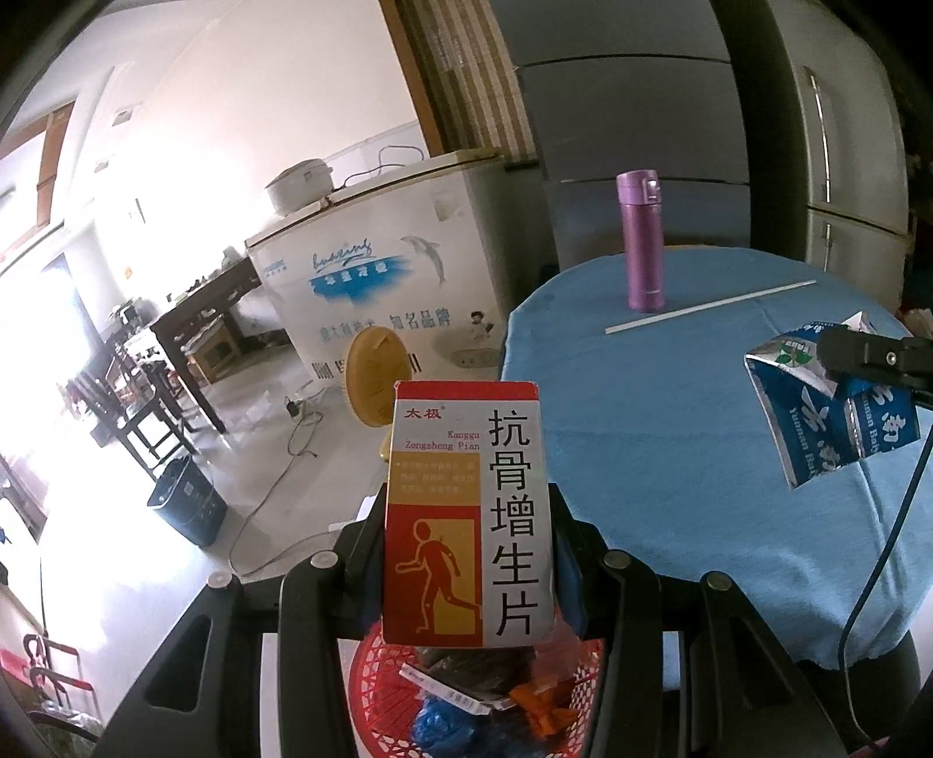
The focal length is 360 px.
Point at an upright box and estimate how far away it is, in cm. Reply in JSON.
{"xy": [466, 513], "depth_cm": 9.5}
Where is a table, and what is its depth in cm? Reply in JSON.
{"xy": [670, 420], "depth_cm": 33.8}
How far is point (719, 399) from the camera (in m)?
0.337
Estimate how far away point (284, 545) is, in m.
1.085
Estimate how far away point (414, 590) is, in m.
0.084
